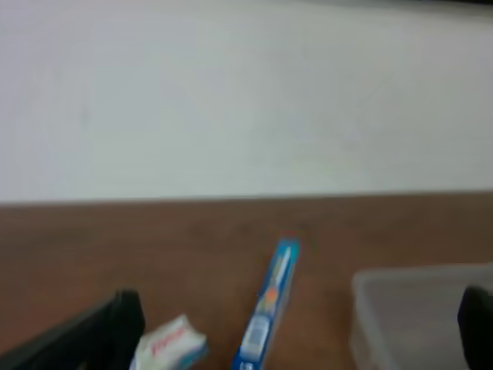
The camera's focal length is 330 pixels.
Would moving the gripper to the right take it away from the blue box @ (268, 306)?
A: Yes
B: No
A
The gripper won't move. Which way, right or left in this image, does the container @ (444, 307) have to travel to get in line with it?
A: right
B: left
B
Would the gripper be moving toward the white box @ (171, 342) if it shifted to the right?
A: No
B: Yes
A
